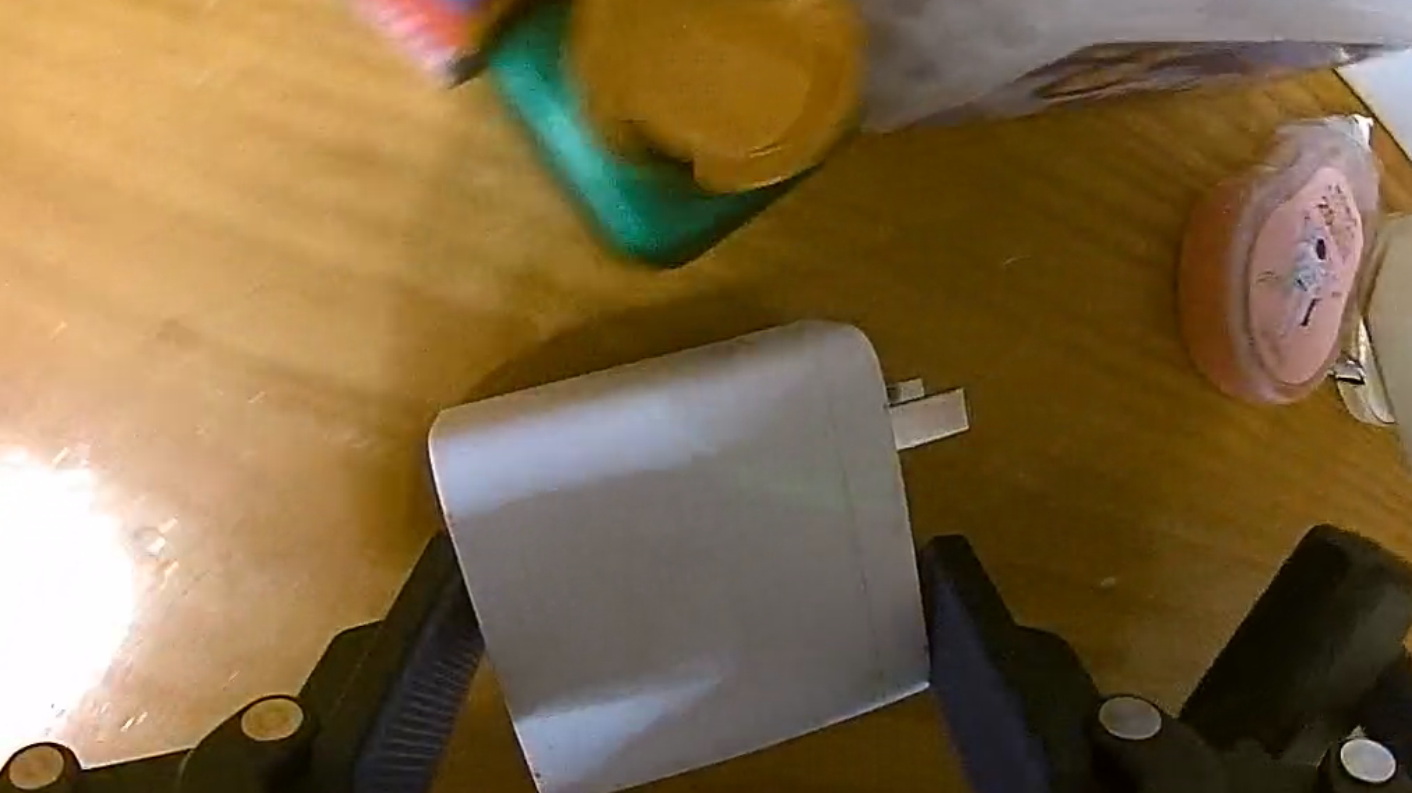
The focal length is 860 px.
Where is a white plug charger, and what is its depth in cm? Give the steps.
Pixel: (693, 544)
Opposite edges: (476, 614), (905, 500)
Apparent span = √((905 - 476)² + (614 - 500)²) = 444 px
Real span ≈ 5.6 cm
Distance from the camera = focal length · real span / apparent span = 860 · 5.6 / 444 = 10.8 cm
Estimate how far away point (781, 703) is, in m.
0.10
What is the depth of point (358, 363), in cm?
11.6
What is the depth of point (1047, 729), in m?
0.07
